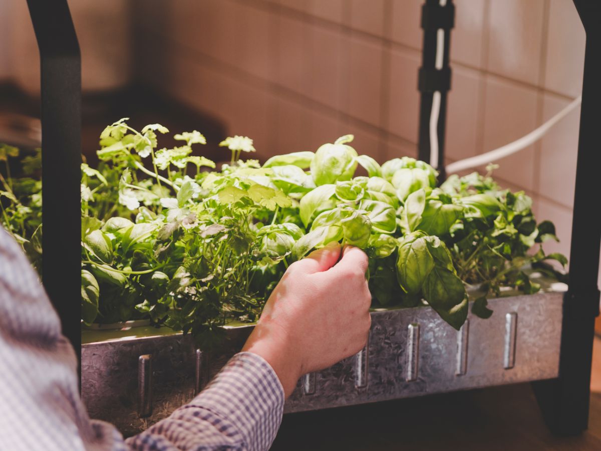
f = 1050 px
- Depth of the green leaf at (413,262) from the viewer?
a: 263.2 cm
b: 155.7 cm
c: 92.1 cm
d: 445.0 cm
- c
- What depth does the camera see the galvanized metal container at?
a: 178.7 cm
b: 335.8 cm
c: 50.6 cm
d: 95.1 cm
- d
